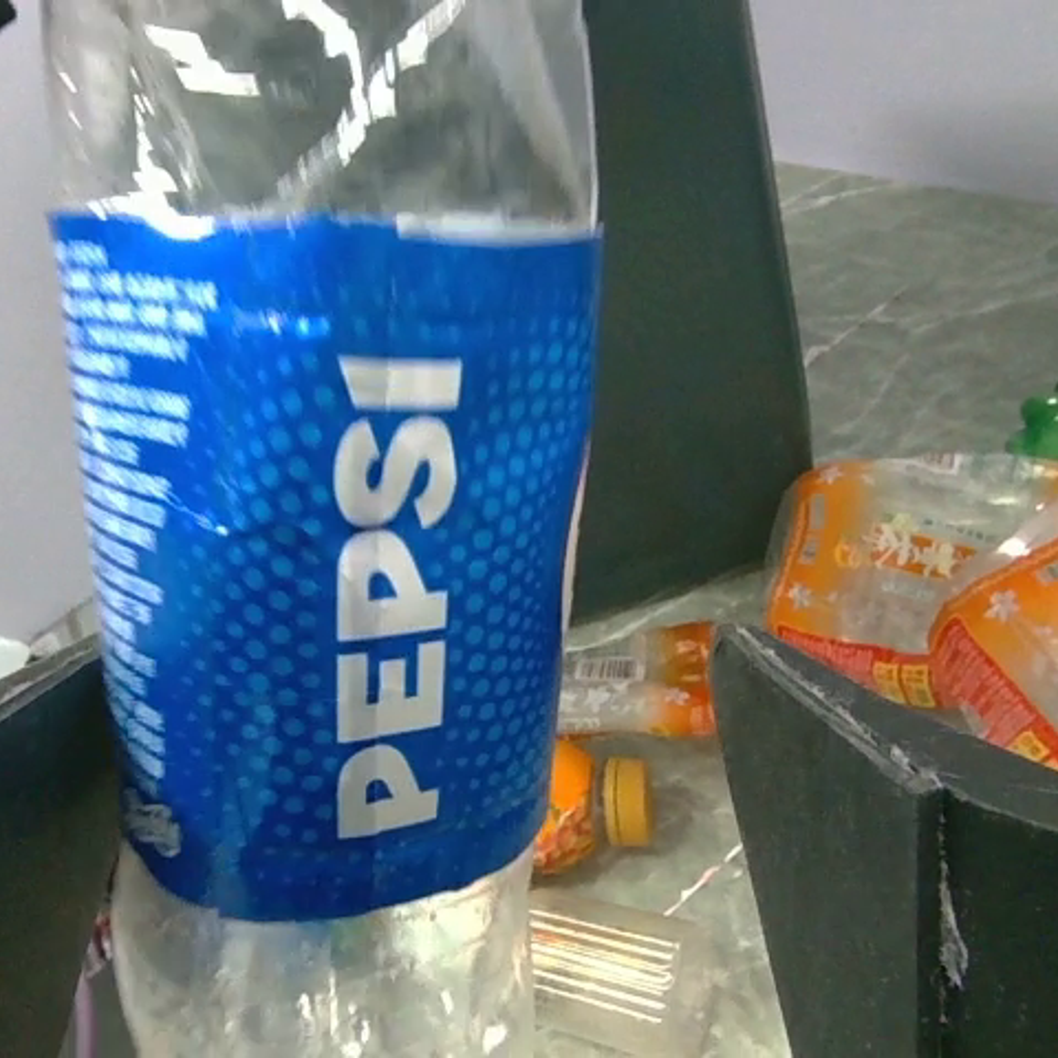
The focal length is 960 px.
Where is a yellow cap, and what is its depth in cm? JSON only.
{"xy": [627, 772], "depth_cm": 43.8}
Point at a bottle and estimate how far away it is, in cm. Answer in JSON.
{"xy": [327, 214], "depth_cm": 7.9}
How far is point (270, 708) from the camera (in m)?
0.10
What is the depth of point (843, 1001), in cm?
9.8
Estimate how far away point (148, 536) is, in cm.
9.2
